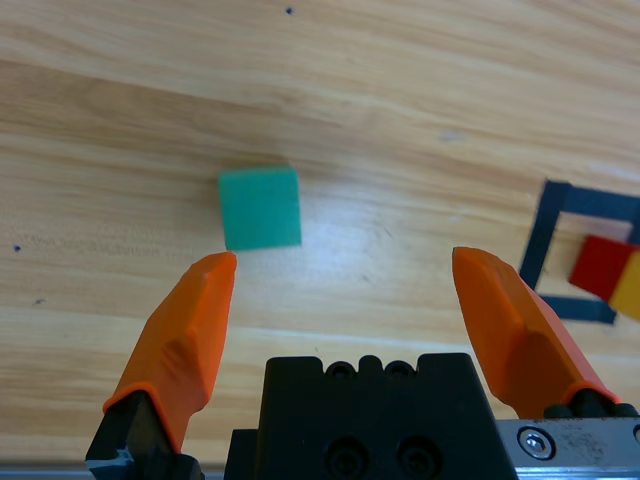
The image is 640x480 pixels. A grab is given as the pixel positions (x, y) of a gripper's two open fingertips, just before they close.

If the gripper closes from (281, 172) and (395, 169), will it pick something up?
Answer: No

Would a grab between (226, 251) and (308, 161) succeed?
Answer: Yes

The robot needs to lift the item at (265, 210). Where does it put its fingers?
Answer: [[206, 203], [312, 198]]

